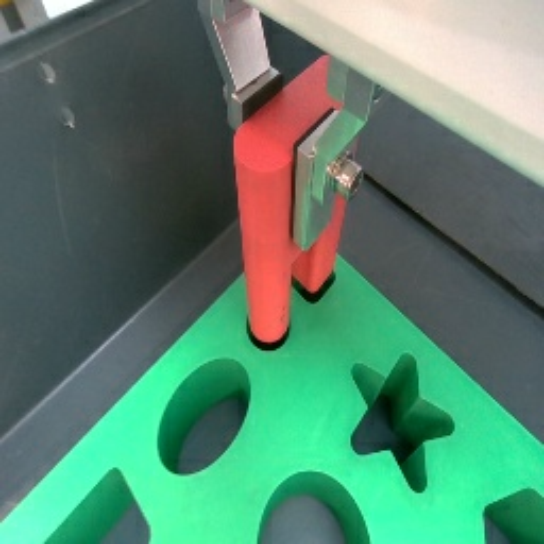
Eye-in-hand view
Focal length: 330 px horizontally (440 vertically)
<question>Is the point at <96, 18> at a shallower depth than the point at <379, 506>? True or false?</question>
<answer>False</answer>
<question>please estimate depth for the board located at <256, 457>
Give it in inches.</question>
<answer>Somewhere near 7 inches.</answer>
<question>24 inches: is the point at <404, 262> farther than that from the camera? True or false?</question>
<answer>False</answer>
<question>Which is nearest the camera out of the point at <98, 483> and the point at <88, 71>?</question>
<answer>The point at <98, 483> is the nearer one.</answer>
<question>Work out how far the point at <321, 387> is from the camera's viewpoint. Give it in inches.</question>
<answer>It's about 7 inches away.</answer>
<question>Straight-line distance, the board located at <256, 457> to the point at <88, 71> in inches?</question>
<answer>7 inches or so.</answer>
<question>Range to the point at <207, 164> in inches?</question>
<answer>It's about 10 inches away.</answer>
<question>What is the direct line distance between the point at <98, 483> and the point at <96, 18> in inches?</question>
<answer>7 inches</answer>
